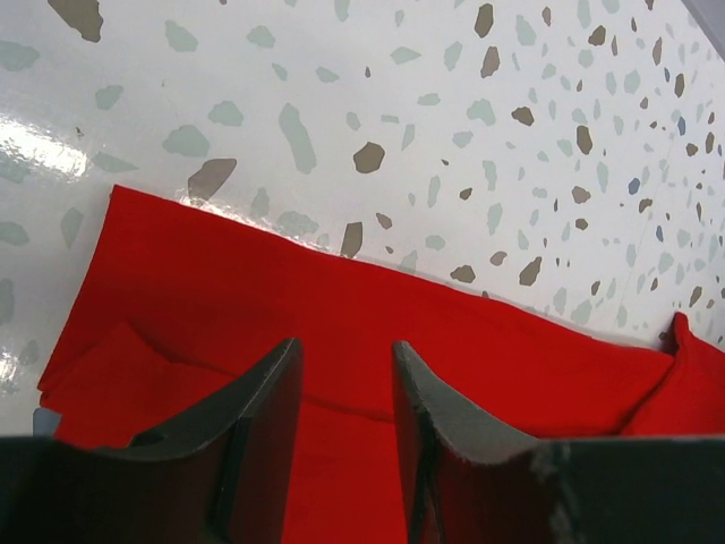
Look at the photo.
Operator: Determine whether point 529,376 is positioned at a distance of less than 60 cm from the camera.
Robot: yes
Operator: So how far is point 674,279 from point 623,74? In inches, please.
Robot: 7.3 in
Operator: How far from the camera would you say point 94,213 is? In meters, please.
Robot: 0.170 m
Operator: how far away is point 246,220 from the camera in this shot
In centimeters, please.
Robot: 19.9 cm
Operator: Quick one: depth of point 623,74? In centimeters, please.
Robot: 32.0 cm
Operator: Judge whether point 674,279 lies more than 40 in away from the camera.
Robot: no
